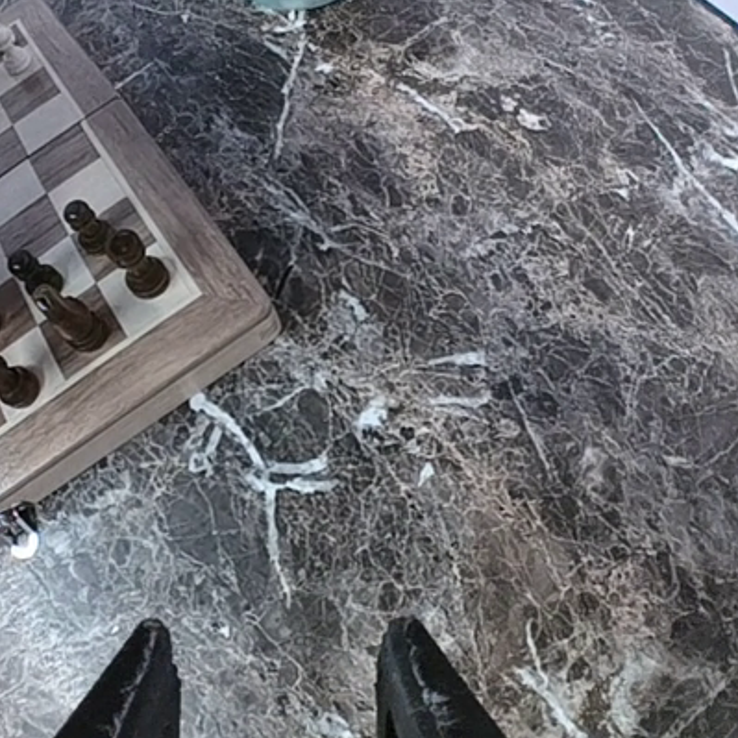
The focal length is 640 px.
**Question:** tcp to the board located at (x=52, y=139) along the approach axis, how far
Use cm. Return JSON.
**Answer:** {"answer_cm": 24.0}

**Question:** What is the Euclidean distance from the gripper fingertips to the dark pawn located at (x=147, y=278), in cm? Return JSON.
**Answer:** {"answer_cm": 16.9}

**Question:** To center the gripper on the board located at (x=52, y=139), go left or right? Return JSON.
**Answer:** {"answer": "left"}

